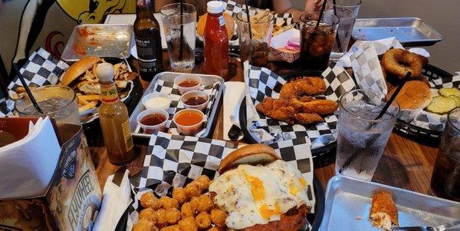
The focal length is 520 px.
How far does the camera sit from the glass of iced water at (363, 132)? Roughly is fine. Approx. 834 mm.
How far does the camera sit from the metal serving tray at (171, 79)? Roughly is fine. Approx. 1155 mm.
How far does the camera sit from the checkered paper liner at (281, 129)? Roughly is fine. Approx. 1003 mm.
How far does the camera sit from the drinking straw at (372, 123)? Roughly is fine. Approx. 825 mm.
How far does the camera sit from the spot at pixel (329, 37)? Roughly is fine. Approx. 1133 mm.
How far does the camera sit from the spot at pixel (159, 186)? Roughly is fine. Approx. 846 mm.
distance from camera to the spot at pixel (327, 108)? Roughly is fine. Approx. 1024 mm.
